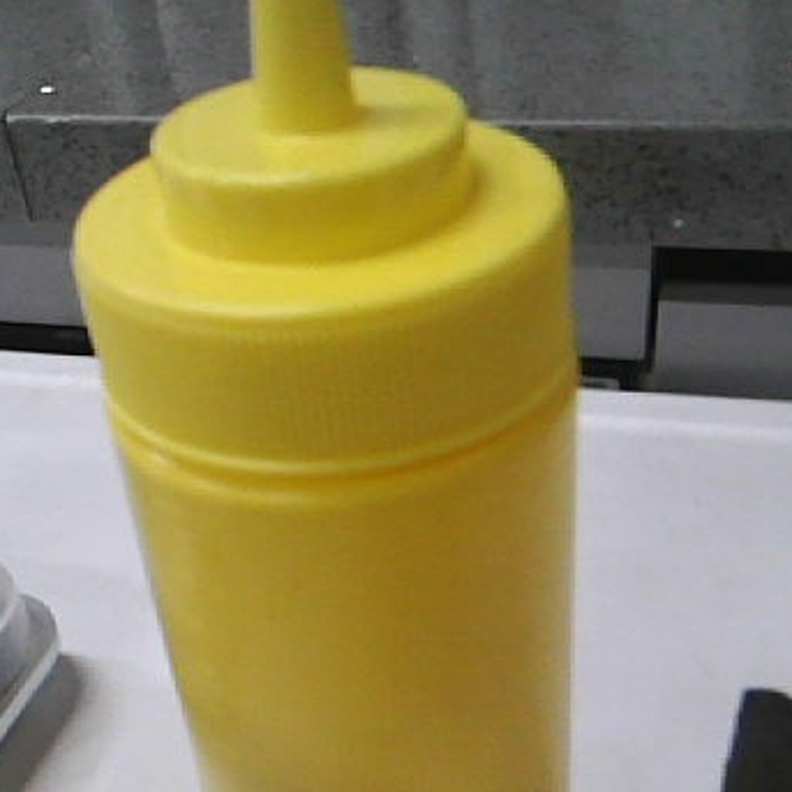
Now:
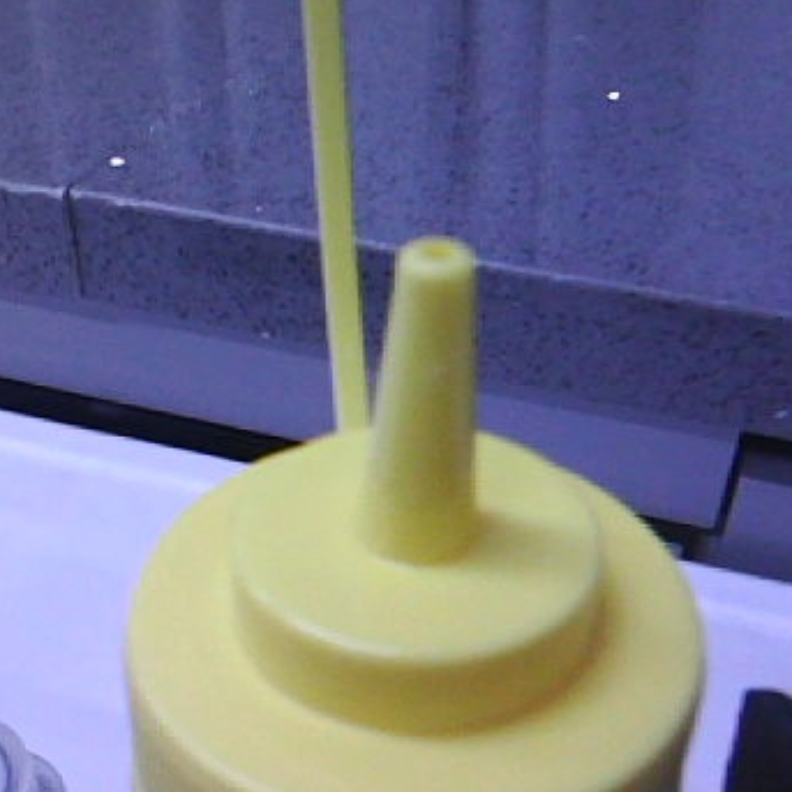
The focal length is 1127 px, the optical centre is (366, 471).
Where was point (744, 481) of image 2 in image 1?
[664, 305]
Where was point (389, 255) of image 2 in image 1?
hidden
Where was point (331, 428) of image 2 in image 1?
hidden
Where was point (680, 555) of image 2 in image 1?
[617, 386]
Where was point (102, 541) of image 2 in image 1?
[76, 440]
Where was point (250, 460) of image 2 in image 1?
hidden
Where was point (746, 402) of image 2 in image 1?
[645, 217]
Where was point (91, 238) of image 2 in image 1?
[31, 159]
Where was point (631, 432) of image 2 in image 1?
hidden
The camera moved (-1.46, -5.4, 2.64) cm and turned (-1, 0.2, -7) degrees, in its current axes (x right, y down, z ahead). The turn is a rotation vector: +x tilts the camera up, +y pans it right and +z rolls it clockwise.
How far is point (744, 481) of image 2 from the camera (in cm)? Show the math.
Match in image 1: (664, 305)
Lens distortion: small
With the camera's turn undone = (664, 305) rotated by (1, -0.2, 7) degrees = (680, 322)
Shift in y = 322 - 481 = -159 px
Pixels from centre = 322 - 471 = -149 px
Depth = (focal length × move down - pixels from centre × move ahead) / shift = (1127 × (-5.4) - (-149) × 2.64) / (-159) = (-6085.8 - (-393.36)) / (-159) = -5692.44 / (-159) = 35.8 cm
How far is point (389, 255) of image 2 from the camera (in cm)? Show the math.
Match in image 1: hidden, so can't triangulate
Depth by eye ≈ 34.2 cm
